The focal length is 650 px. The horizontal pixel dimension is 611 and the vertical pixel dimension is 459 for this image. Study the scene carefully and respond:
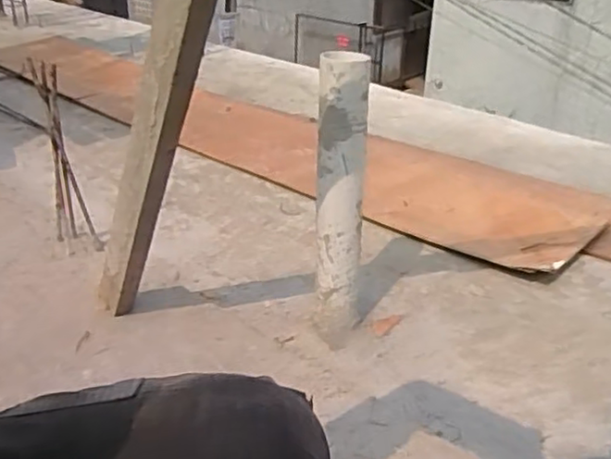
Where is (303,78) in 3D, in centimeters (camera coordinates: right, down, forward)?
(-1.0, -65.3, 279.9)

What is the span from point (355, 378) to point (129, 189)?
45.8cm

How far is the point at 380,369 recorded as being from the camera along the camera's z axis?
3.517 ft

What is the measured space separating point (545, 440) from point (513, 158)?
1222 millimetres

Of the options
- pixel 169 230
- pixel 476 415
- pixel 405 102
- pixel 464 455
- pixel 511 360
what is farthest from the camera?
pixel 405 102

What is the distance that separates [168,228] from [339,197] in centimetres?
60.5

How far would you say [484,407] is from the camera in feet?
3.32

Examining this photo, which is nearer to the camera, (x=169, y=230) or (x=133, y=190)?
(x=133, y=190)

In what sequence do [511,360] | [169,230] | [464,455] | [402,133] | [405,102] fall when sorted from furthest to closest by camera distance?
[405,102]
[402,133]
[169,230]
[511,360]
[464,455]

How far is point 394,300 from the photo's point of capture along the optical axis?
1.26m

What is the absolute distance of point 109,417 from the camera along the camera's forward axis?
378 millimetres

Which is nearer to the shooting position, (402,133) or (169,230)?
(169,230)

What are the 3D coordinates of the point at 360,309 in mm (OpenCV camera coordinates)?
(105, 152, 1232)

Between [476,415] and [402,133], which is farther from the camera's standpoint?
[402,133]

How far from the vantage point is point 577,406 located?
1015 mm

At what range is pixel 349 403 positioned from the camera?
974 mm

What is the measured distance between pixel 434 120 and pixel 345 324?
1.34 m

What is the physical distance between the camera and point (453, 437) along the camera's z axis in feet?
3.07

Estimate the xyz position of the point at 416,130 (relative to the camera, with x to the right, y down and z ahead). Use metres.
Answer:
(0.378, -0.337, 2.218)

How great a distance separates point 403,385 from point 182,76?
23.16 inches

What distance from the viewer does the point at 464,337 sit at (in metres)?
1.16

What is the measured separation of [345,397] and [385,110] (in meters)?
1.64

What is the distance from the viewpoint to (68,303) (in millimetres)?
1197
